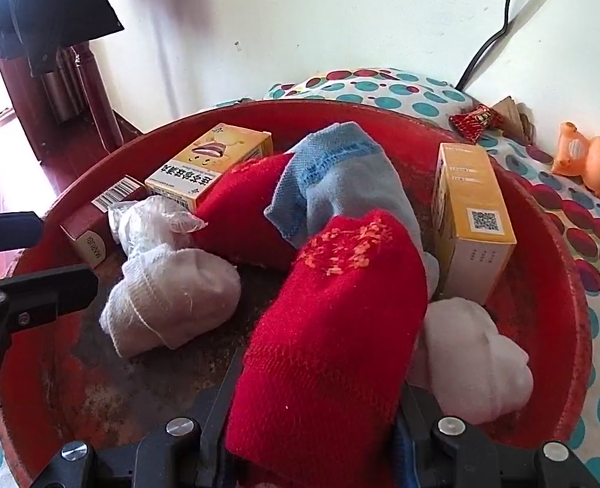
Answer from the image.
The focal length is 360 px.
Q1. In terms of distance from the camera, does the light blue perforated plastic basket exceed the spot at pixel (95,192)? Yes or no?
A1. light blue perforated plastic basket not found

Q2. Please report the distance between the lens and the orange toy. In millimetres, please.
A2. 233 mm

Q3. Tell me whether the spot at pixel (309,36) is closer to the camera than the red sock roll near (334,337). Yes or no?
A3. no

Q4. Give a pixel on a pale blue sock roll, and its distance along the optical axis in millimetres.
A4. (345,184), 142 mm

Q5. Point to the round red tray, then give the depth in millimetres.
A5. (560,313), 142 mm

